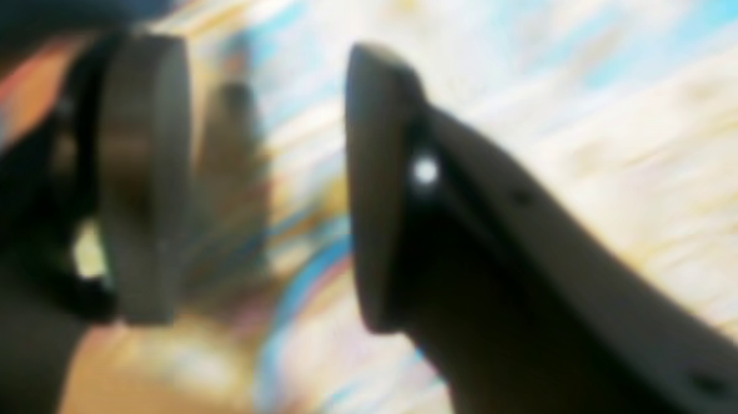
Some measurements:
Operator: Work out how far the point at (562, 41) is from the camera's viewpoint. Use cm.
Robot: 17.0 centimeters.
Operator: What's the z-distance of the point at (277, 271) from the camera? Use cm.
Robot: 17.4 centimeters.
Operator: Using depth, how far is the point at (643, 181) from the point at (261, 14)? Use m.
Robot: 0.104 meters.
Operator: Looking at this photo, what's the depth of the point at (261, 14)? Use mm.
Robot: 153 millimeters.
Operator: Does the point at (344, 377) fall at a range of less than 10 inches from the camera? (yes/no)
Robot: Yes.
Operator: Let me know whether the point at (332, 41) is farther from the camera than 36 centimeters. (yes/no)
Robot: No.
